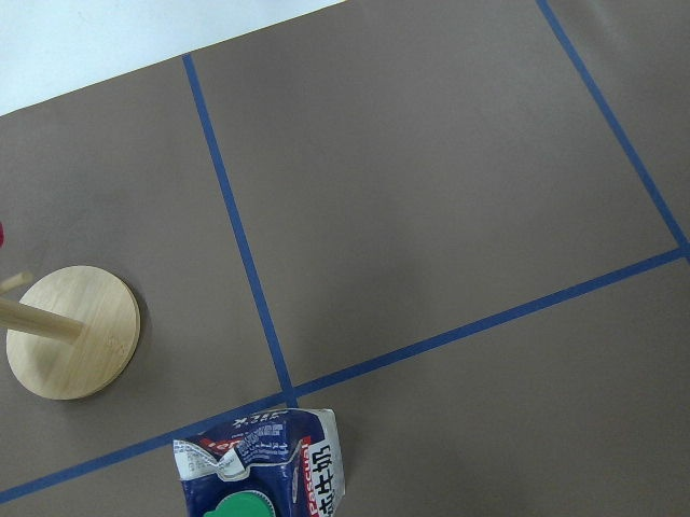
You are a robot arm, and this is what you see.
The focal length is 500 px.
In this image, is pixel <501, 199> over 30 inches away from the camera? No.
In this image, is pixel <436, 172> over 37 inches away from the camera? No.
In this image, is pixel <175, 470> over 40 inches away from the camera? No.
In this image, is pixel <432, 87> over 40 inches away from the camera? No.
In this image, is pixel <346, 350> over 9 inches away from the camera? Yes.
In this image, is pixel <444, 95> over 10 inches away from the camera? Yes.
How much distance lies between pixel <346, 350> and pixel <444, 95>, point to point? No need to be exact. The distance is about 11 inches.
